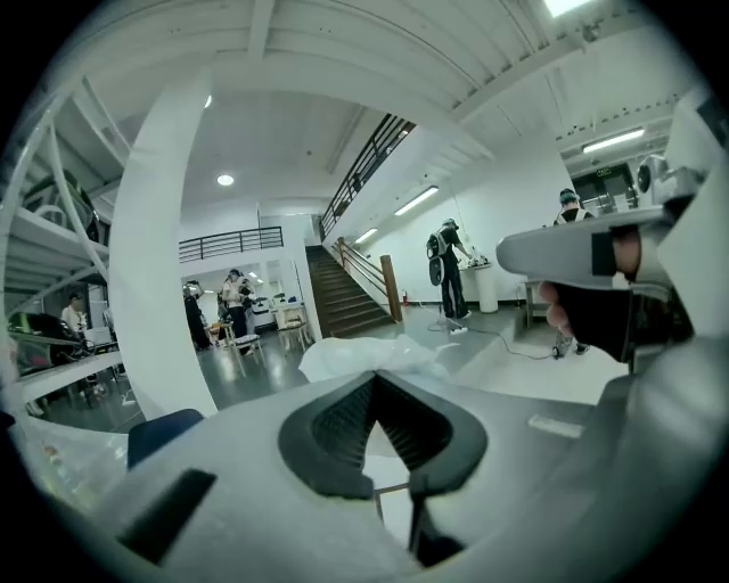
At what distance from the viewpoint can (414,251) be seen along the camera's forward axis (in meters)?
4.151

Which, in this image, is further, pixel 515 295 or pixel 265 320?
pixel 265 320

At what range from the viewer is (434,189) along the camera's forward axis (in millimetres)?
2654

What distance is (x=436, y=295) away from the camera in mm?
3790

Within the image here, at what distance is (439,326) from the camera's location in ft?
7.879

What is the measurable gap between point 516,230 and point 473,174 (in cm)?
123.7

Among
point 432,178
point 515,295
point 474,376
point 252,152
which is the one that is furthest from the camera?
point 252,152

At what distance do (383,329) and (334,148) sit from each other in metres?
5.894

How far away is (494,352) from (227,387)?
2991 mm

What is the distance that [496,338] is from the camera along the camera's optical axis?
5.045 ft

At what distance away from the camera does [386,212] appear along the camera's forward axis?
402.4 cm

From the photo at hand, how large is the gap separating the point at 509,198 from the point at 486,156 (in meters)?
0.737

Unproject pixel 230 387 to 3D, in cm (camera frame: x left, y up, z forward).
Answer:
(158.3, -115.5, 148.6)

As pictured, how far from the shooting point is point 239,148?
11.229ft

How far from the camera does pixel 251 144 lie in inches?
136.40

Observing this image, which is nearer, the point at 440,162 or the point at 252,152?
the point at 440,162

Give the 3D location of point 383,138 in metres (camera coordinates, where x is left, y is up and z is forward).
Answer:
(-0.284, 2.920, 2.726)
